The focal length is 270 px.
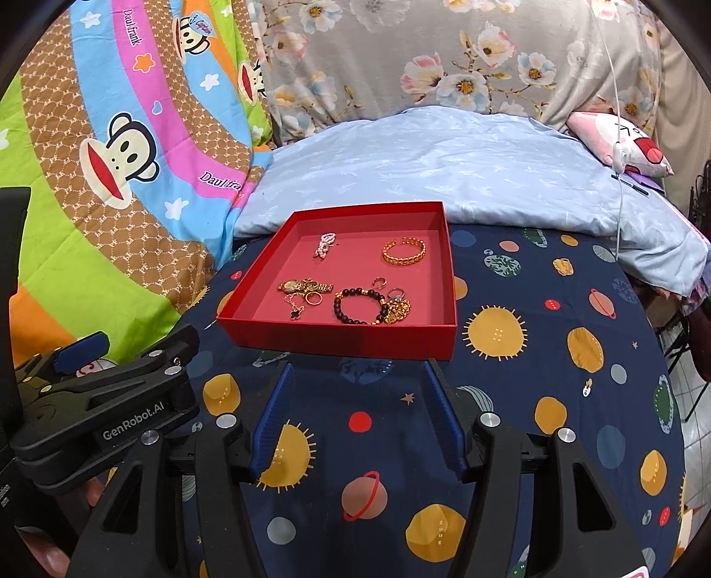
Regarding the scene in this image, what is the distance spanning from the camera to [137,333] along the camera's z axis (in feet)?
0.995

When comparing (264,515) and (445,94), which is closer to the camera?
(264,515)

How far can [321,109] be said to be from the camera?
0.963 metres

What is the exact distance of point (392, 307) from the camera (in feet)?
0.980

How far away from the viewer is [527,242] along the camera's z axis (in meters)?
0.356

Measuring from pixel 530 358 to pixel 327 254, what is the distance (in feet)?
1.001

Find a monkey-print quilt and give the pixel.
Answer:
[89, 177]

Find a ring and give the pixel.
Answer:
[313, 298]

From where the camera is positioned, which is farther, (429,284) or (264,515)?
(429,284)

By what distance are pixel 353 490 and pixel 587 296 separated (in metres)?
0.340

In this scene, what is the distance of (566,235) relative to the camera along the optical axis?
0.353m

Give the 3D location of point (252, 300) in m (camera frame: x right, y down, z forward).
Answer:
(-0.133, 0.002, 0.332)

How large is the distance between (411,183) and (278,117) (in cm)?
79.7

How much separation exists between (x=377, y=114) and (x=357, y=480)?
1.205 m

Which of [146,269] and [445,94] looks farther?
[445,94]

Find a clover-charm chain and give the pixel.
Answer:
[295,311]

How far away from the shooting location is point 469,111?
2.768 ft

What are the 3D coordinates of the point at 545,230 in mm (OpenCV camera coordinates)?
(310, -113, 367)

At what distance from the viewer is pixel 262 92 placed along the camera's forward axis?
76.8 centimetres

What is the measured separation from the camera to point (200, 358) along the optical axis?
297 millimetres

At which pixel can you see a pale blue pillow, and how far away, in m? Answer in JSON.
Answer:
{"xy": [444, 169], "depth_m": 0.513}
